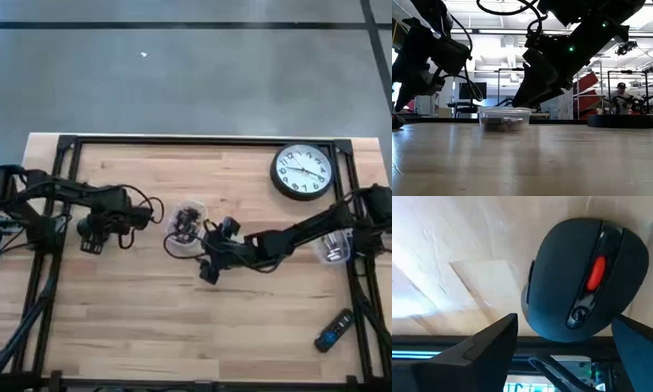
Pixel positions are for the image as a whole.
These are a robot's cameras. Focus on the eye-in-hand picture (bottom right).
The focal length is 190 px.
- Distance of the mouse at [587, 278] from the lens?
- approximately 88 mm
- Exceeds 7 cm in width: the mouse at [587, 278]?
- no
